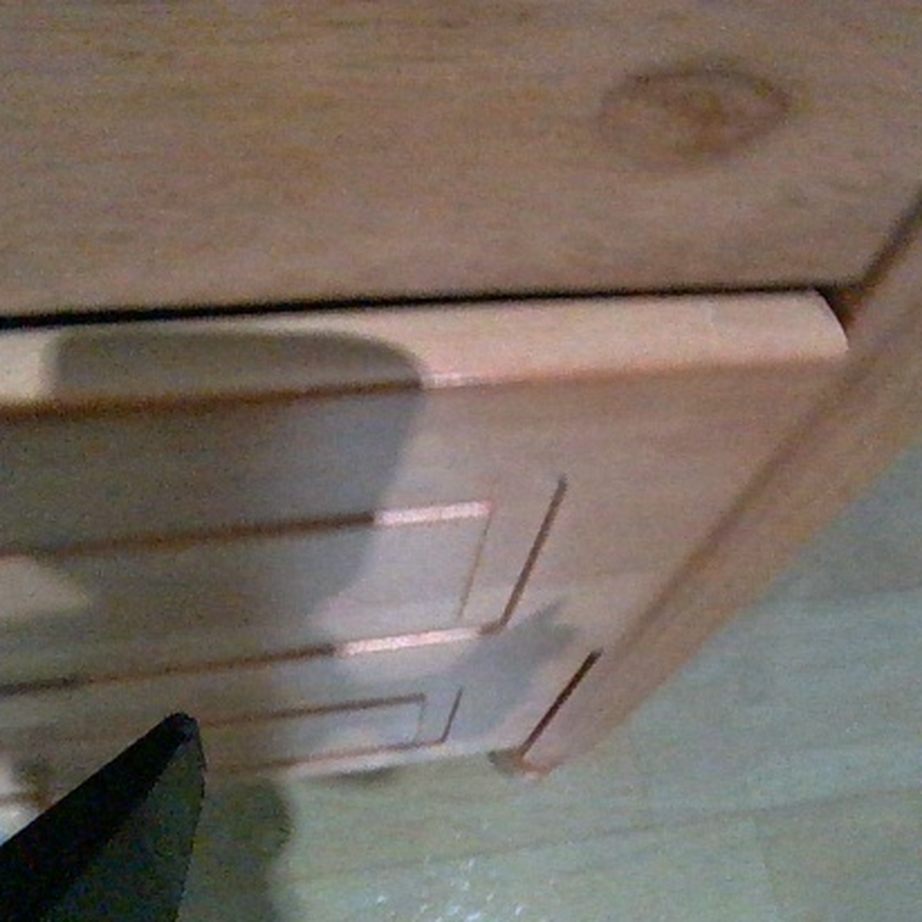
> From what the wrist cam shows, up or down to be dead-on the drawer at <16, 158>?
up
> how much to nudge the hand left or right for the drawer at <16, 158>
left: 0.056 m
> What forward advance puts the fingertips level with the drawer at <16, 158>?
0.023 m
